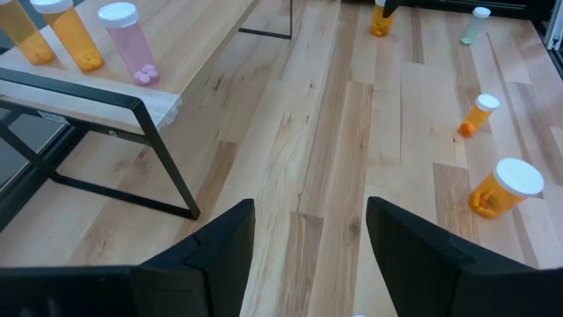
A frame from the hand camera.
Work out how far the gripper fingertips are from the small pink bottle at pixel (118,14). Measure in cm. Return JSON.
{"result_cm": 20.7}

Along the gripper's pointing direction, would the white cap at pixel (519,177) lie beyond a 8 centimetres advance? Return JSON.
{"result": true}

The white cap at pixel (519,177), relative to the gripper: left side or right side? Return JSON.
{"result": "right"}

